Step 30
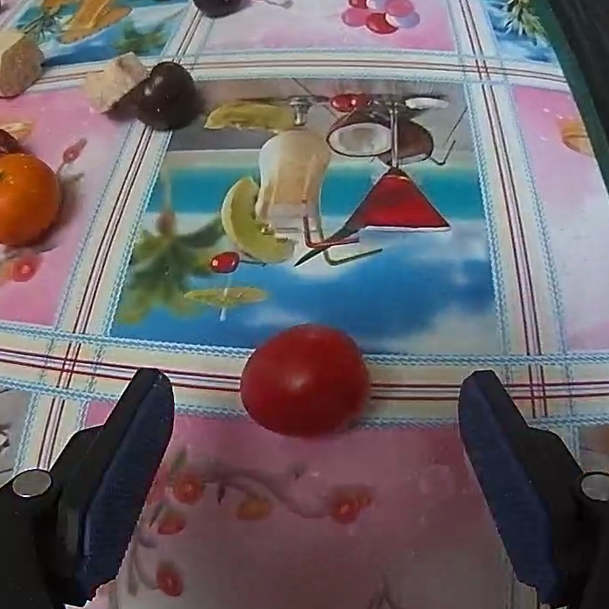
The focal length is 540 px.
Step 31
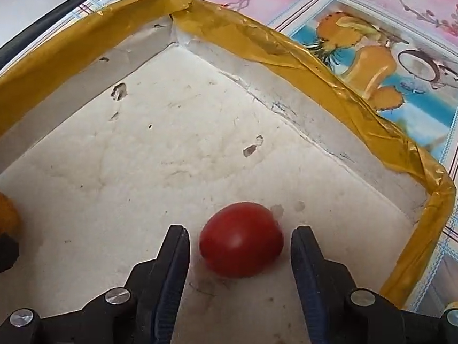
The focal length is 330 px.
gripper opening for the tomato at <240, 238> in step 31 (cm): 3
